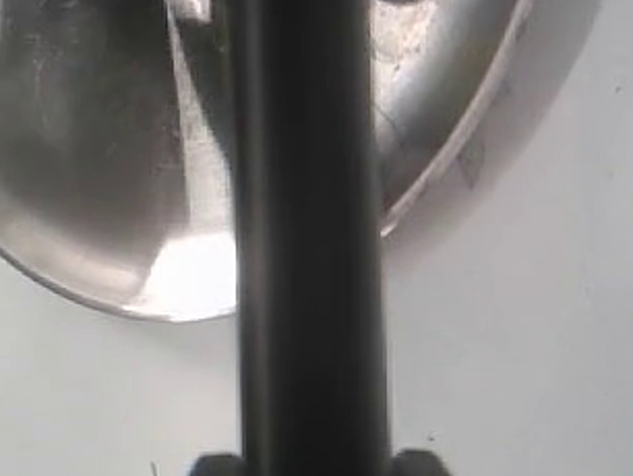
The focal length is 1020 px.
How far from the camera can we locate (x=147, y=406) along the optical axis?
13.06 inches

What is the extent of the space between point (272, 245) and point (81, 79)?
0.779ft

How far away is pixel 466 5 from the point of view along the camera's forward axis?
25.3 cm

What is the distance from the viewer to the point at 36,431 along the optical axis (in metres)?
0.364

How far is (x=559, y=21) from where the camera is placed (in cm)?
24.4

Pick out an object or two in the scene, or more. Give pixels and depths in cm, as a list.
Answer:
- knife (303, 137): 10.2 cm
- plate (464, 77): 25.5 cm

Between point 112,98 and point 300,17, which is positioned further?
point 112,98

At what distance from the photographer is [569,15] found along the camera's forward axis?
0.242m

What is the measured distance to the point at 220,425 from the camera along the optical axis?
0.316 metres

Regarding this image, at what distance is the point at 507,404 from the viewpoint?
10.31 inches

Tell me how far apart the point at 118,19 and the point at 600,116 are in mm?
150

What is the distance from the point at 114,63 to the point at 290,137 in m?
0.226

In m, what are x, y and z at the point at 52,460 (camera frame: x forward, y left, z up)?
(0.361, 0.094, -0.080)

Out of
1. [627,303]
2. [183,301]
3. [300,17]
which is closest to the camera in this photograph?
[300,17]

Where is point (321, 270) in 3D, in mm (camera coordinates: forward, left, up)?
(102, -1, -3)

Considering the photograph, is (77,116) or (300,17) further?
(77,116)

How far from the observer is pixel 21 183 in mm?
342

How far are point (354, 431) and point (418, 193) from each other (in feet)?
0.552
